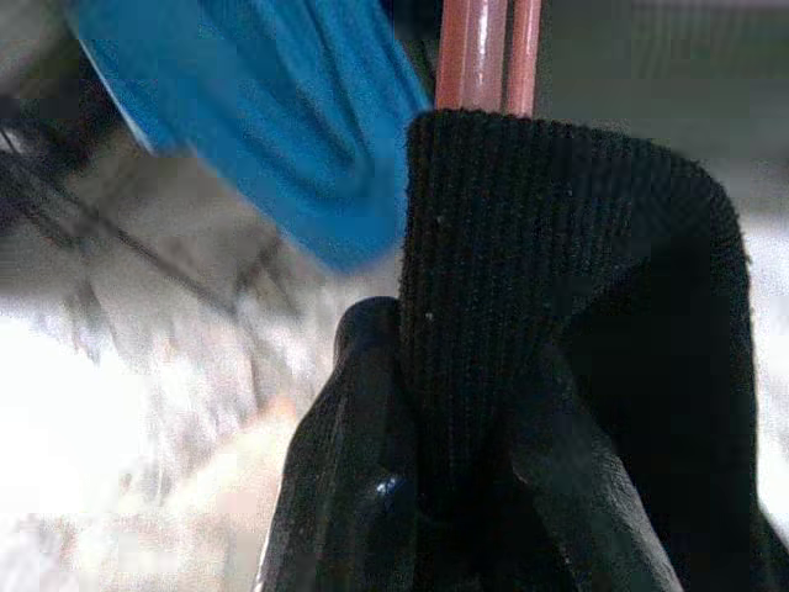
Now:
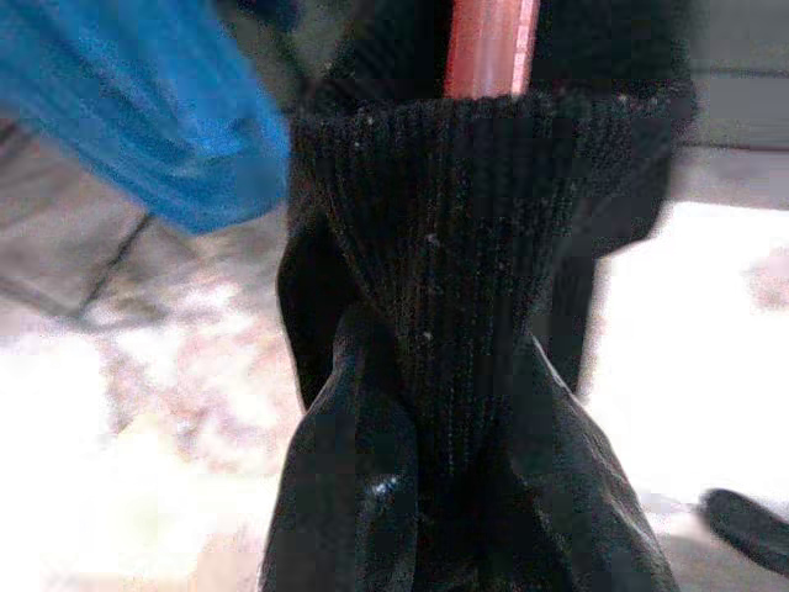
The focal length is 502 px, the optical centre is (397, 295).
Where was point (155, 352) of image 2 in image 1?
[293, 344]
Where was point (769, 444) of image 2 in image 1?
out of view
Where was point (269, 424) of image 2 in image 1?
hidden
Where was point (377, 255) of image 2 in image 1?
moved
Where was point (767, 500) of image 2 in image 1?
out of view
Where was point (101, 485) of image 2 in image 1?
[241, 454]
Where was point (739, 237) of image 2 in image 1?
out of view
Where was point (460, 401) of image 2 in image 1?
on the gripper
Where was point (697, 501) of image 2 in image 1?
out of view
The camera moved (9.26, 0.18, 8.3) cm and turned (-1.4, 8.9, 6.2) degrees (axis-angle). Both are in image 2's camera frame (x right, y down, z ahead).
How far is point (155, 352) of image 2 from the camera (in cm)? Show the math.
Same point in image 1: (293, 344)
Lens distortion: small
Corrected for the turn = (293, 344) rotated by (1.4, -8.9, -6.2) degrees = (214, 349)
Disparity in x = 214 - 155 = 59 px
Pixels from centre = 214 - 397 = -183 px
Depth = (focal length * move right - pixels from centre * move ahead) / disparity = (502 * 9.26 - (-183) * 8.3) / 59 = (4648.52 - (-1518.9)) / 59 = 6167.42 / 59 = 104.5 cm
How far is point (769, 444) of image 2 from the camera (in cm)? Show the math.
Same point in image 1: out of view, so can't triangulate
Depth ~ 70.2 cm
